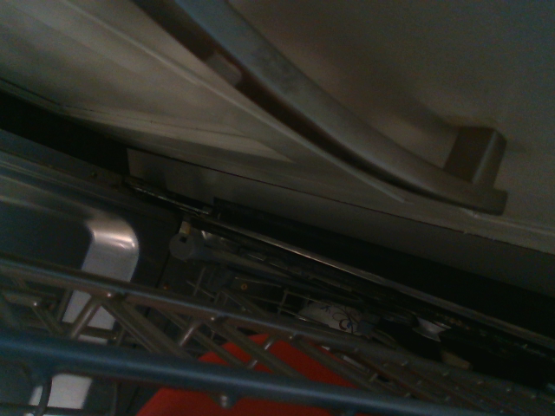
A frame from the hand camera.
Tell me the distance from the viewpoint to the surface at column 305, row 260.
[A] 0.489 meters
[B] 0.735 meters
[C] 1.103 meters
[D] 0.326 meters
[A] 0.489 meters
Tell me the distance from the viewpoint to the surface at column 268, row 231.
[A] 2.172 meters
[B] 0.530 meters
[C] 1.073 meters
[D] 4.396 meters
[B] 0.530 meters
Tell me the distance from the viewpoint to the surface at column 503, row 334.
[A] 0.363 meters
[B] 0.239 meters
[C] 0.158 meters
[A] 0.363 meters
